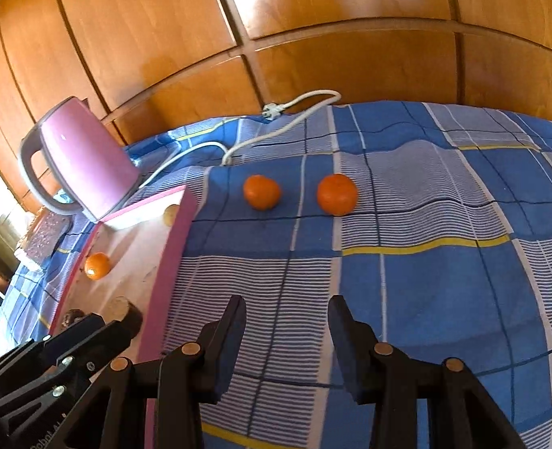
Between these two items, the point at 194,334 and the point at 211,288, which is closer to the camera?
the point at 194,334

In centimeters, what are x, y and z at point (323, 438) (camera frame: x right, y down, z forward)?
(2.6, 12.5, 10.3)

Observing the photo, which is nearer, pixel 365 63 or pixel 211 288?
pixel 211 288

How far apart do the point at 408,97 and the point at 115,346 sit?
0.522 meters

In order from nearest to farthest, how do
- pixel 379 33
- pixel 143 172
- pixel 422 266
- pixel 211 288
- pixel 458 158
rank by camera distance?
1. pixel 422 266
2. pixel 211 288
3. pixel 458 158
4. pixel 379 33
5. pixel 143 172

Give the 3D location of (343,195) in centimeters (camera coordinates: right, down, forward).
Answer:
(6.0, -2.6, 21.5)

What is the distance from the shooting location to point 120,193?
0.388 meters

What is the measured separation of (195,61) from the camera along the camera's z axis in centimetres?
38.0

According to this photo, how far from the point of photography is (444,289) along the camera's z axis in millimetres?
146

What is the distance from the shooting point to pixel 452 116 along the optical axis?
0.970 ft

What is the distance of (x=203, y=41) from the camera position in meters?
0.353

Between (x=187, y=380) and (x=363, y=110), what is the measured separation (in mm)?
414

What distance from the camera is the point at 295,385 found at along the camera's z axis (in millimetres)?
134

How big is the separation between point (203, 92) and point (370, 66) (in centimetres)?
31.8

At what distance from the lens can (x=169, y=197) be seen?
30.1 cm

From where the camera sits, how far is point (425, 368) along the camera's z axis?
6.4cm

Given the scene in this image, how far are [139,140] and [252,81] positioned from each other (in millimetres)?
328

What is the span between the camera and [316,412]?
0.383 ft

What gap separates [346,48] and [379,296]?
0.393m

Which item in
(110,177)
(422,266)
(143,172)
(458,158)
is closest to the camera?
(422,266)

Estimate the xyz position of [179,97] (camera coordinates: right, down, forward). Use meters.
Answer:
(-0.203, -0.266, 0.442)

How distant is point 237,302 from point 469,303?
0.159 m

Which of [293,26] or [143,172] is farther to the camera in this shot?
[143,172]
